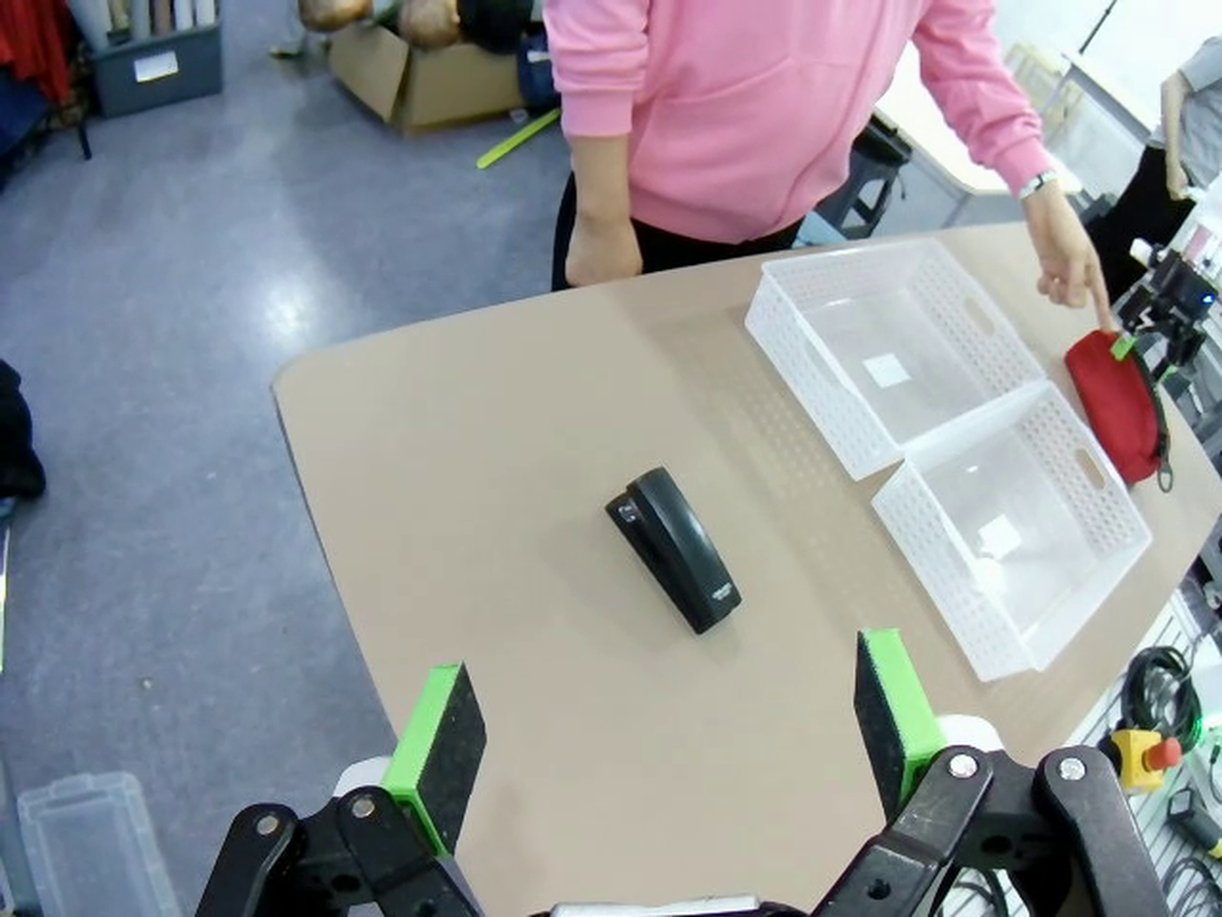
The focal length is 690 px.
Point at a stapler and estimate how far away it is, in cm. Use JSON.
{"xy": [674, 551], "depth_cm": 46.6}
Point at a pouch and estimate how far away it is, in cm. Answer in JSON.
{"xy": [1117, 402], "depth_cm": 72.8}
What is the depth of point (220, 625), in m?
1.194
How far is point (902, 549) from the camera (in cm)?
57.2
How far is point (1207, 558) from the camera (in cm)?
190.3
